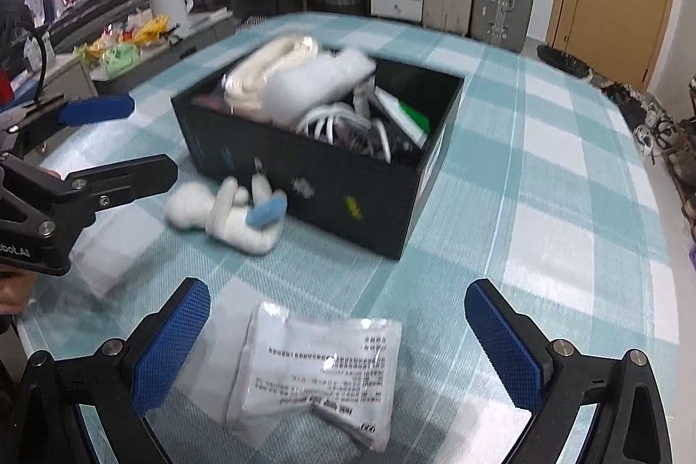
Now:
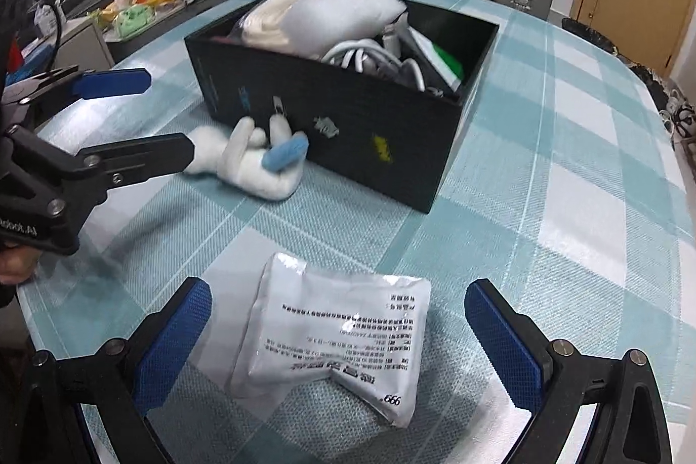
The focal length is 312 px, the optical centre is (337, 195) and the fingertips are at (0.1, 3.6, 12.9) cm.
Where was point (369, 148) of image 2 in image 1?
[341, 206]
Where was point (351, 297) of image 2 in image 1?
[329, 340]
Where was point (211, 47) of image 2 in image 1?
[196, 111]
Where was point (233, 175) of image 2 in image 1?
[220, 231]
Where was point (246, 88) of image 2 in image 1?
[229, 148]
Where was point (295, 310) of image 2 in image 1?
[281, 352]
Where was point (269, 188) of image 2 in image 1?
[253, 243]
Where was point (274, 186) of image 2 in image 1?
[257, 242]
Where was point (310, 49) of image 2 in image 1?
[285, 119]
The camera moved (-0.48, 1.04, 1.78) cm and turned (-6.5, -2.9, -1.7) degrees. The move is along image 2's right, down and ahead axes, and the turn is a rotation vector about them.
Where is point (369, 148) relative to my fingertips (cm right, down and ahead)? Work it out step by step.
Same point in image 1: (341, 206)
Lens distortion: small
With the camera's turn undone = (341, 206) rotated by (6.5, 2.9, 1.7) degrees = (357, 171)
Parallax in y = 171 - 148 = 23 px
Pixels from centre = 171 - 195 = -24 px
Depth = (focal length * move down - pixels from centre * move ahead) / parallax = (312 * 1.04 - (-24) * 1.78) / 23 = (324.48 - (-42.72)) / 23 = 367.2 / 23 = 16.0 cm
Right of the camera = (x - centre x) * depth / focal length = (369 - 337) * 16.0 / 312 = 1.6 cm
Down from the camera = (y - centre y) * depth / focal length = (148 - 195) * 16.0 / 312 = -2.4 cm
From the fingertips = (right, down, depth) - fingertips = (1.6, -2.4, 16.0) - (0.1, 3.6, 12.9) = (1.5, -6.0, 3.1) cm
Would closing now pinch that exact spot? no
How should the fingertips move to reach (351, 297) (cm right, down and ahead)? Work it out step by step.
Same point in image 1: (329, 340)
Lens distortion: too large to triangulate
Depth by eye ~ 13.4 cm
Right of the camera ~ 0.6 cm
Down from the camera ~ 4.6 cm
From the fingertips = (right, down, depth) - fingertips = (0.6, 4.6, 13.4) - (0.1, 3.6, 12.9) = (0.5, 1.0, 0.5) cm
Would closing now pinch that exact spot? yes
